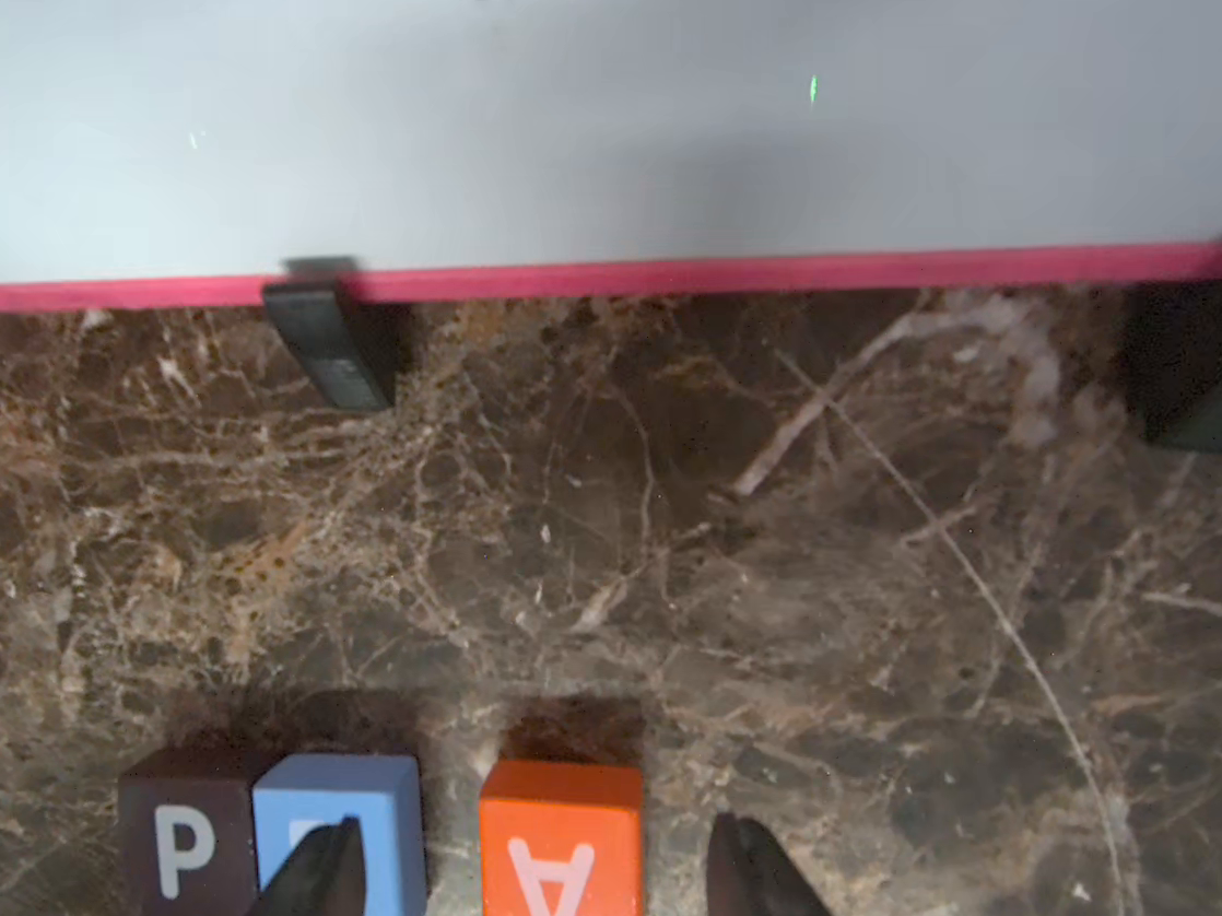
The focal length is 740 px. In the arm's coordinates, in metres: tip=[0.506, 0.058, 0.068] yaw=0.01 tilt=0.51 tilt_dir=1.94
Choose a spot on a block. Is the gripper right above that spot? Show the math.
Block: pixel (559, 813)
Where the gripper would land: (579, 723)
Error right in the image ≈ -0.002 m
Error up in the image ≈ -0.010 m
Image right, in the arm's axes = (cos(yaw), sin(yaw)) = (cos(0.01), sin(0.01)) = (1.000, 0.010)
Image up, in the arm's axes = (-sin(yaw), cos(yaw)) = (-0.010, 1.000)
Move = error right × image right + error up × image up = -0.002 × (1.000, 0.010) + (-0.010) × (-0.010, 1.000) = (-0.002, -0.010) m
Target = tip + move = (0.506, 0.058) + (-0.002, -0.010) = (0.504, 0.048) m
Length of the move = √((-0.002)² + (-0.010)²) = 0.010 m
Lined up (within 0.02 m)? 0.010 < 0.02, so yes
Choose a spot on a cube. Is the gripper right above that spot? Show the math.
Cube: pixel (187, 822)
Where the gripper would land: (579, 723)
Error right in the image ≈ -0.077 m
Error up in the image ≈ -0.019 m
Image right, in the arm's axes = (cos(yaw), sin(yaw)) = (cos(0.01), sin(0.01)) = (1.000, 0.010)
Image up, in the arm's axes = (-sin(yaw), cos(yaw)) = (-0.010, 1.000)
Move = error right × image right + error up × image up = -0.077 × (1.000, 0.010) + (-0.019) × (-0.010, 1.000) = (-0.077, -0.020) m
Target = tip + move = (0.506, 0.058) + (-0.077, -0.020) = (0.429, 0.038) m
Length of the move = √((-0.077)² + (-0.020)²) = 0.080 m
Lined up (within 0.02 m)? 0.080 ≥ 0.02, so no
